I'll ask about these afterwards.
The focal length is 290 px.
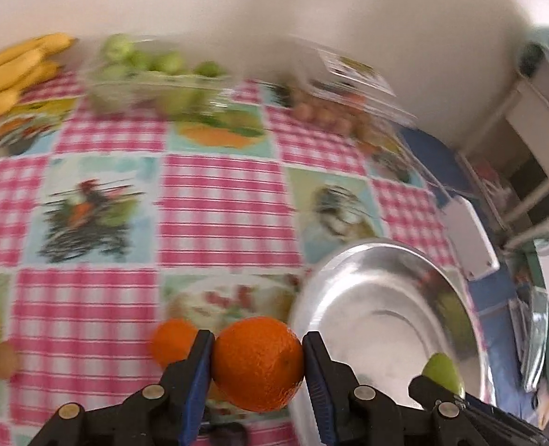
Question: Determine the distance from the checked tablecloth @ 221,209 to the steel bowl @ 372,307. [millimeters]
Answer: 167 mm

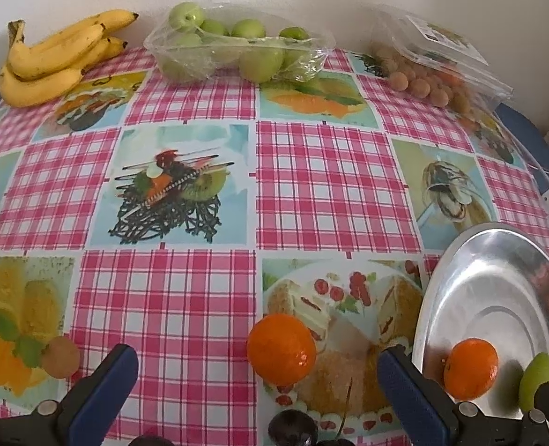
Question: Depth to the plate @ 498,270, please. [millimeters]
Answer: 192 mm

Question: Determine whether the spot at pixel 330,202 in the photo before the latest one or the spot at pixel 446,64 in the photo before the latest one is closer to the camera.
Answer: the spot at pixel 330,202 in the photo before the latest one

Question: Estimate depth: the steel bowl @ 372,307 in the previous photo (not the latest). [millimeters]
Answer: 251 mm

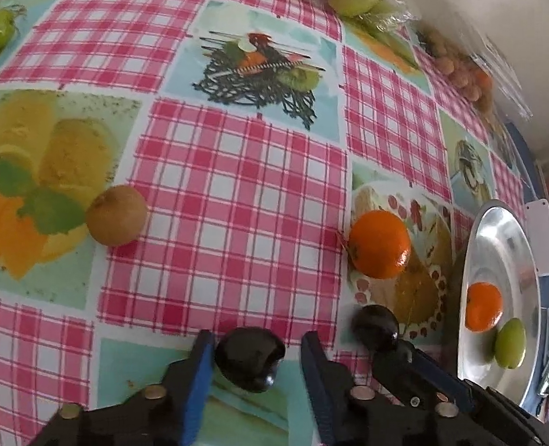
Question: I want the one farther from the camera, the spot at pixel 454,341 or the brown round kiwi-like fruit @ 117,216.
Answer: the spot at pixel 454,341

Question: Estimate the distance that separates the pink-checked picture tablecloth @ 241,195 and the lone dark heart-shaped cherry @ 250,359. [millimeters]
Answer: 81 mm

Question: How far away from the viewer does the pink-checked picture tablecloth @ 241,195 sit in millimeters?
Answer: 147 mm

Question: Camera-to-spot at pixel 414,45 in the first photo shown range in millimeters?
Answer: 393 mm

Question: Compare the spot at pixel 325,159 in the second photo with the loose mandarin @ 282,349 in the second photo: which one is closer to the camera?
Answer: the loose mandarin @ 282,349 in the second photo

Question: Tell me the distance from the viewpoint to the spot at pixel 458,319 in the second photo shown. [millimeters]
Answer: 171 mm

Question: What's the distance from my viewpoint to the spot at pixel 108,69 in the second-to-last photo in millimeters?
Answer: 301 mm

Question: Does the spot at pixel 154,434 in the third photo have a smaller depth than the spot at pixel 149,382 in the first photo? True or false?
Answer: true

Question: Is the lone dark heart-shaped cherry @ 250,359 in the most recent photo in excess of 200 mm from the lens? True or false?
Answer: false

